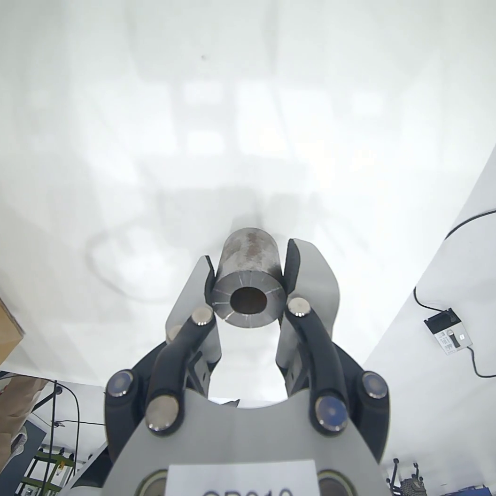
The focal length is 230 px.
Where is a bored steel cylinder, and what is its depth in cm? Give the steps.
Position in the image: (248, 295)
Endpoints: (216, 277), (282, 277)
Apparent size = 282 - 216 = 66 px
Physical size: about 3.1 cm
Distance = focal length * physical size / apparent size = 230 * 3.1 / 66 = 10.8 cm
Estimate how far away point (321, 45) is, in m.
0.097
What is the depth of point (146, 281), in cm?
18.0
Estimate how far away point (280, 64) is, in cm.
10.2
